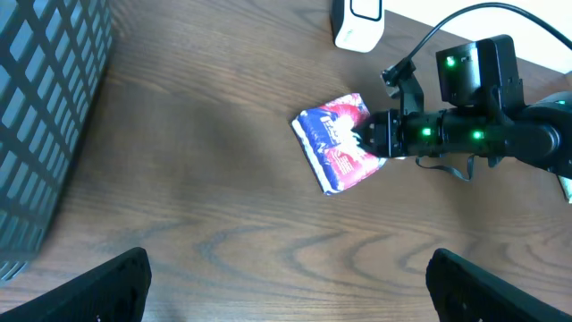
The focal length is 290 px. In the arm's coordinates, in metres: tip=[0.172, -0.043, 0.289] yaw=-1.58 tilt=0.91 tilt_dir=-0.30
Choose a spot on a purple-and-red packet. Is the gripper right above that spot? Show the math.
Purple-and-red packet: pixel (342, 164)
Going straight down, the gripper lands at: (201, 278)
Gap right in the image ≈ 0.184 m
Gap up in the image ≈ 0.163 m
Image right, in the arm's axes = (cos(yaw), sin(yaw)) = (cos(-1.58), sin(-1.58)) = (-0.009, -1.000)
Image up, in the arm's axes = (-sin(yaw), cos(yaw)) = (1.000, -0.009)
Move = gap right × image right + gap up × image up = 0.184 × (-0.009, -1.000) + 0.163 × (1.000, -0.009) = (0.161, -0.185) m
Goal = tip + move = (0.172, -0.043) + (0.161, -0.185) = (0.333, -0.228) m
Distance to move = √(0.161² + (-0.185)²) = 0.245 m
Lined up (within 0.02 m)? 0.245 ≥ 0.02, so no
